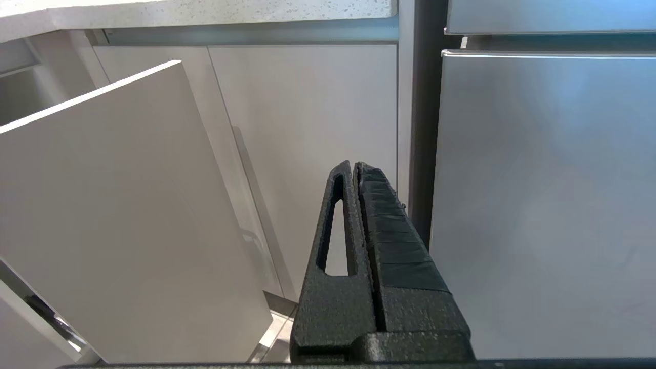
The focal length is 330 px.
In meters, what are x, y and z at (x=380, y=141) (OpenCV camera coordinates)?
(0.080, -0.068, 0.496)

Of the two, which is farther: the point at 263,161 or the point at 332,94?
the point at 263,161

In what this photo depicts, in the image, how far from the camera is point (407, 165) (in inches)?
19.90

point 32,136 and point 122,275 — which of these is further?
point 122,275

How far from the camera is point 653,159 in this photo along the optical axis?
0.271 m

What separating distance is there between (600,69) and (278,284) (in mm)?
788

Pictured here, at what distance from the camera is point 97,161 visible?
412 mm

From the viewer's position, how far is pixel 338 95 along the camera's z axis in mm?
482

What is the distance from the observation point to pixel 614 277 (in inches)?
13.50

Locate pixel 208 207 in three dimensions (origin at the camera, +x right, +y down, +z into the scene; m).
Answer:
(-0.209, 0.037, 0.586)

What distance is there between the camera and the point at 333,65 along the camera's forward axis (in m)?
0.460

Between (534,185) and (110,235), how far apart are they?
1.697 feet

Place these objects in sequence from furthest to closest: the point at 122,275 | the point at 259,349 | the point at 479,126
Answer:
1. the point at 259,349
2. the point at 122,275
3. the point at 479,126

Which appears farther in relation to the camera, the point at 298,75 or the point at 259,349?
the point at 259,349

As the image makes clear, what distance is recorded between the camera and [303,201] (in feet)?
2.107

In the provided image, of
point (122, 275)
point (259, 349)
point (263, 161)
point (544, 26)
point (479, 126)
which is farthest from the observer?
point (259, 349)

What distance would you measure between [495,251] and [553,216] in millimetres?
81

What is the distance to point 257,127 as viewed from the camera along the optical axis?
1.922ft

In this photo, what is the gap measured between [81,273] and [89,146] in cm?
16.0

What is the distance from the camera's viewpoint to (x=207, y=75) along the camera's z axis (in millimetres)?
566

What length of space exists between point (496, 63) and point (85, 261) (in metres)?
0.515

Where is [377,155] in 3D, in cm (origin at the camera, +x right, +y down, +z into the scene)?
(7.9, -4.9, 51.1)

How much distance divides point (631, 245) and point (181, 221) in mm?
579
